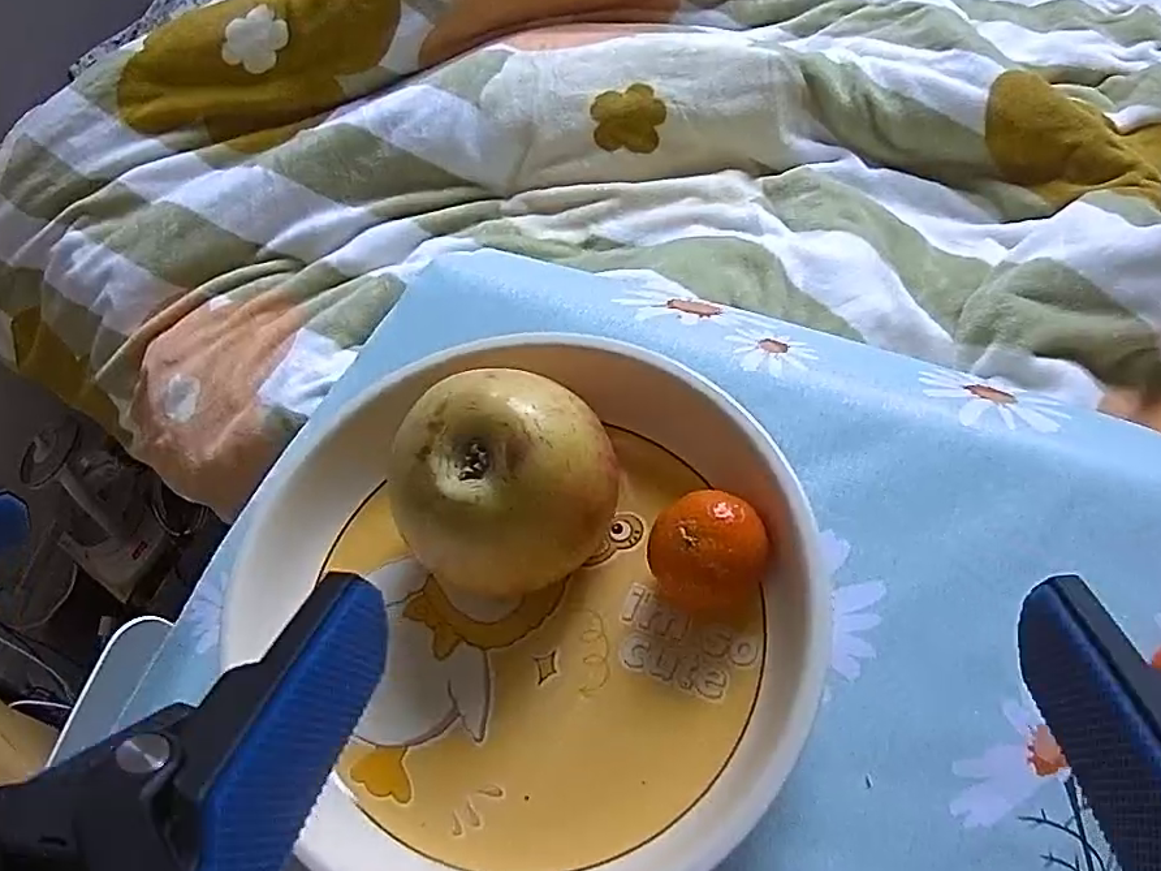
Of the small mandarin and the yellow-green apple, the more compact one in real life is the small mandarin.
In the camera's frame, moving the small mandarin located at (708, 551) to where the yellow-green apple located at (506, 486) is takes 5.6 cm to the left, 1.9 cm up and 0.8 cm back.
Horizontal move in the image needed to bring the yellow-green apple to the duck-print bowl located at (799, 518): right.
